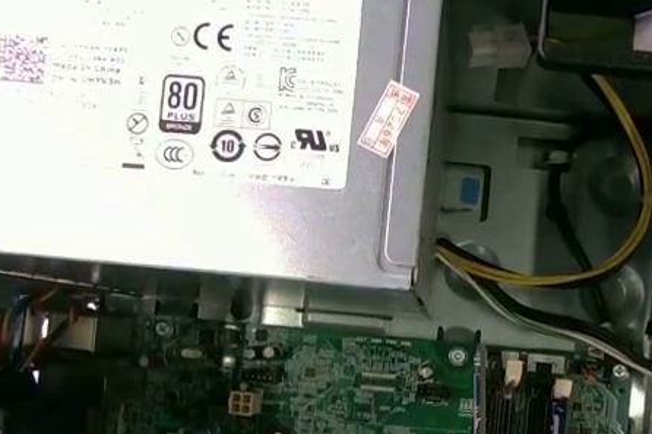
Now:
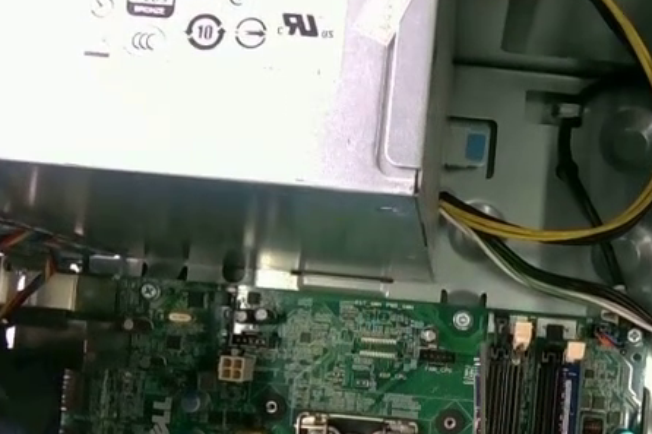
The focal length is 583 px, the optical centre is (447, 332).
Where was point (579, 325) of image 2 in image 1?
[567, 360]
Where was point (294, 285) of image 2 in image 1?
[299, 322]
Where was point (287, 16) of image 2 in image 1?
[299, 132]
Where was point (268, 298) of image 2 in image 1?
[274, 335]
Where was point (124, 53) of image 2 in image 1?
[157, 164]
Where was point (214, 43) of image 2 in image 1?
[235, 155]
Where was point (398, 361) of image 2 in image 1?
[397, 395]
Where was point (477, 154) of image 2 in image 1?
[471, 197]
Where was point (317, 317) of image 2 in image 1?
[321, 353]
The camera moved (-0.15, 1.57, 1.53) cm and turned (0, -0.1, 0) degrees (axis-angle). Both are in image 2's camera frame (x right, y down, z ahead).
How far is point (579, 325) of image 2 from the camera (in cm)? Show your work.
Match in image 1: (567, 360)
Lens distortion: small
Without the rotation = (567, 360) rotated by (0, 0.1, 0) degrees = (568, 360)
Parallax in y = 360 - 325 = 35 px
Pixels from centre = 360 - 332 = 28 px
Depth = (focal length · move down - pixels from centre · move ahead) / parallax = (583 · 1.57 - 28 · 1.53) / 35 = (915.31 - 42.84) / 35 = 872.47 / 35 = 24.9 cm
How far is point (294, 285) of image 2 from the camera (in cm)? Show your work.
Match in image 1: (299, 322)
Lens distortion: small
Without the rotation = (299, 322) rotated by (0, 0.1, 0) degrees = (300, 322)
Parallax in y = 322 - 285 = 37 px
Pixels from centre = 322 - 332 = -10 px
Depth = (focal length · move down - pixels from centre · move ahead) / parallax = (583 · 1.57 - (-10) · 1.53) / 37 = (915.31 - (-15.3)) / 37 = 930.61 / 37 = 25.2 cm
